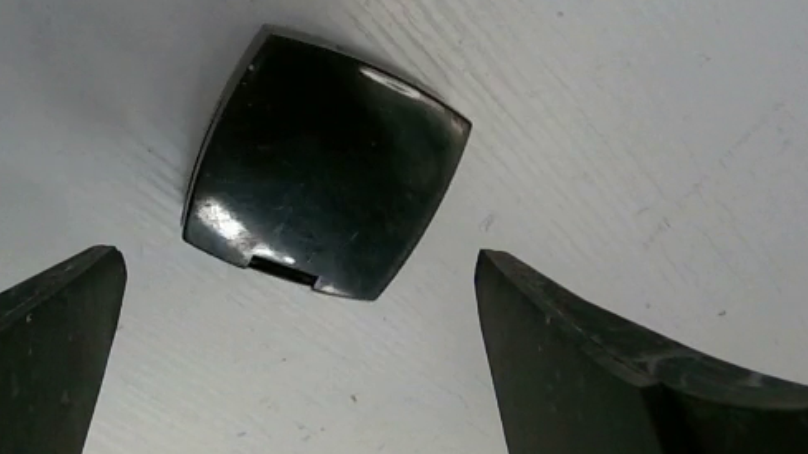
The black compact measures sixty-eight millimetres across.
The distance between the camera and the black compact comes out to one hundred seventy-four millimetres.
